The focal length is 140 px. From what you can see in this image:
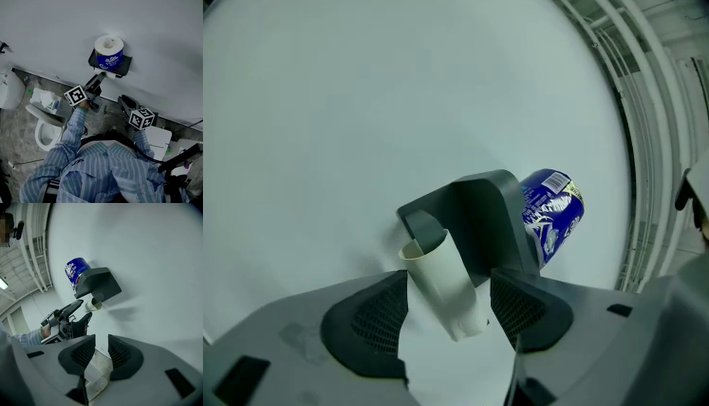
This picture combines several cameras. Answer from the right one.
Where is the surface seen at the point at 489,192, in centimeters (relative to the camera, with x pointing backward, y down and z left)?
(-11.4, -0.8, -2.7)

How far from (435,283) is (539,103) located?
350 mm

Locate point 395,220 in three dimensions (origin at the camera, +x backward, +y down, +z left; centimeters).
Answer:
(-15.9, 2.0, 7.1)

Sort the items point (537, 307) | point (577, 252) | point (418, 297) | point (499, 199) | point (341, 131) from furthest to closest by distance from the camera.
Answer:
point (577, 252) > point (418, 297) > point (341, 131) > point (499, 199) > point (537, 307)

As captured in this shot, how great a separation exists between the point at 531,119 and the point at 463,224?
0.753 ft

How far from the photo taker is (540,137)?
0.791ft

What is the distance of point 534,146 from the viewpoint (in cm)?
23.6

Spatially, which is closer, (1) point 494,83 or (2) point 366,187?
(2) point 366,187

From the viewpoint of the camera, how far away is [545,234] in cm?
11.6

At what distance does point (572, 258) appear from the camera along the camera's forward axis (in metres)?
0.330

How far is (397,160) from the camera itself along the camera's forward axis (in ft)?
0.508

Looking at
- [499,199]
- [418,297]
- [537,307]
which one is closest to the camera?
[537,307]

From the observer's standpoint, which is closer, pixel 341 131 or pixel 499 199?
pixel 499 199

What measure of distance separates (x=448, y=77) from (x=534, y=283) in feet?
0.815

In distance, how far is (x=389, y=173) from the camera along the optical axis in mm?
152

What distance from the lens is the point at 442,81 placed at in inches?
6.47

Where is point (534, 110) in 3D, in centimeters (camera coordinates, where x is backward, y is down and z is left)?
(-23.3, -17.9, -15.6)

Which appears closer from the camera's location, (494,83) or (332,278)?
(332,278)

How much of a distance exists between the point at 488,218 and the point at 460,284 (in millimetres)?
68

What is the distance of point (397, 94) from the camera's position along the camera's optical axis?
0.146 m

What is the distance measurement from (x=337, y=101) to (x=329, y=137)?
0.157ft

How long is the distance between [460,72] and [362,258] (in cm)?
29.1

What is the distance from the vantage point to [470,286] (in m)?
0.092
